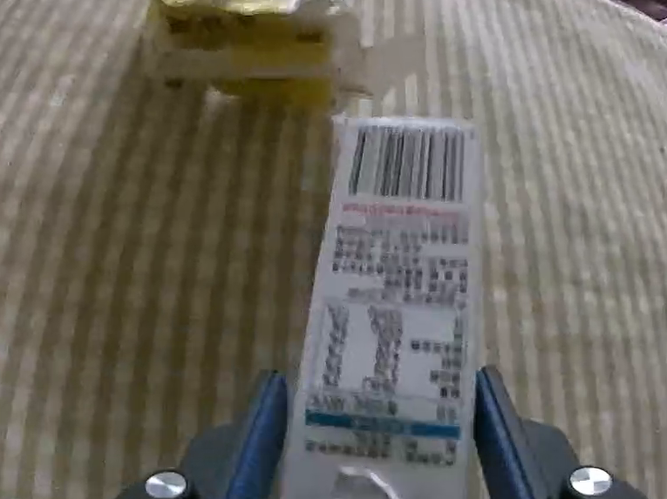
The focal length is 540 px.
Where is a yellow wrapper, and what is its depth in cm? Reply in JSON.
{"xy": [246, 23], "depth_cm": 16.5}
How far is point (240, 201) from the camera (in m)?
0.176
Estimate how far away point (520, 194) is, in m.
0.213
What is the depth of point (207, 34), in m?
0.165
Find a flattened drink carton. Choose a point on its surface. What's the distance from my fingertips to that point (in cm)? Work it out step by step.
Where the fingertips would meet: at (381, 386), depth ≈ 13.1 cm
Flattened drink carton: at (385, 328), depth ≈ 11.7 cm
Ahead = object depth − fingertip depth = 11.7 − 13.1 = -1.4 cm
Right of the fingertips ≈ 0.1 cm
Down from the fingertips ≈ -1.7 cm
Total distance = √(ahead² + right² + down²) = √((-1.4)² + 0.1² + (-1.7)²) = 2.2 cm
